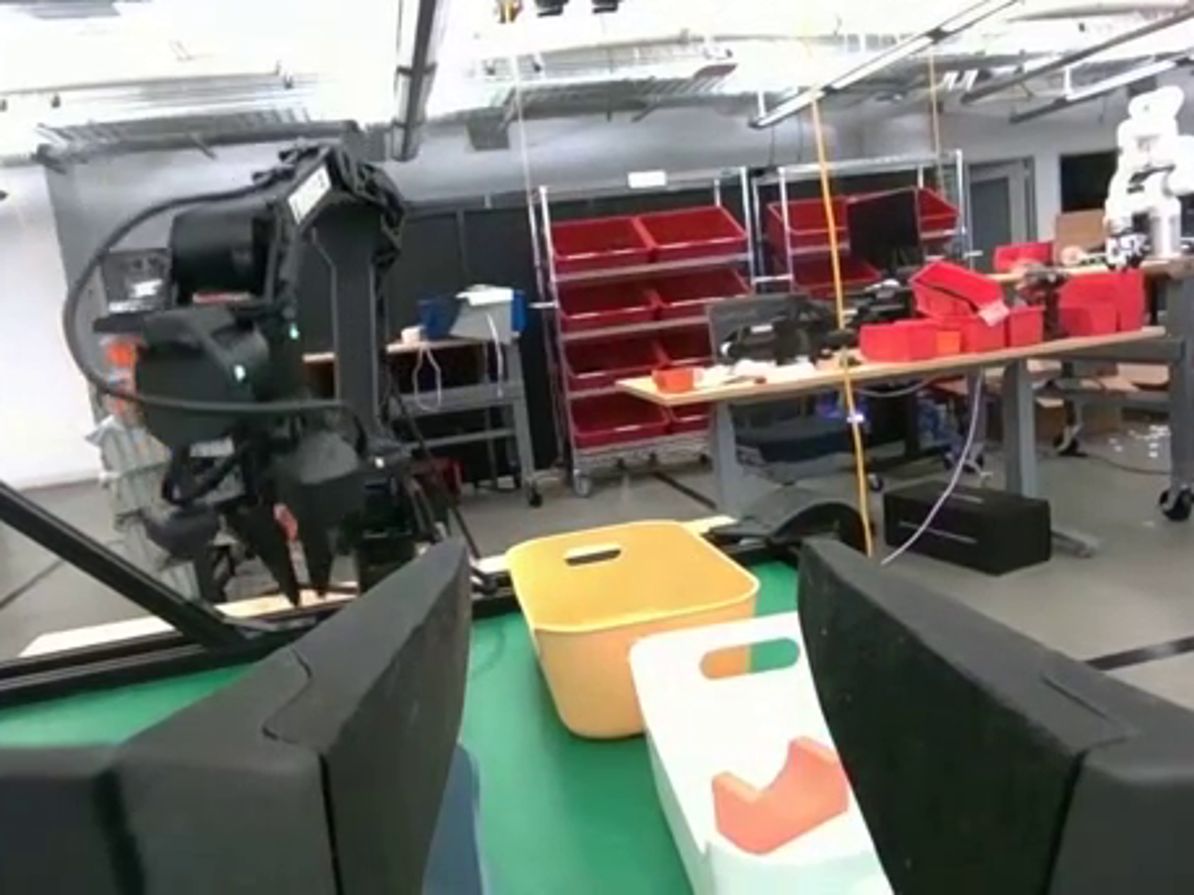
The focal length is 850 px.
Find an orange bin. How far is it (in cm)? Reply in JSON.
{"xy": [626, 583], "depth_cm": 65.4}
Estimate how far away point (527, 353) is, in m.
3.842
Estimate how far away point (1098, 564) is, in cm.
269.3
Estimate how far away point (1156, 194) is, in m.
2.768
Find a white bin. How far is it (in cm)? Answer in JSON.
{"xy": [723, 724], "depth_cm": 42.6}
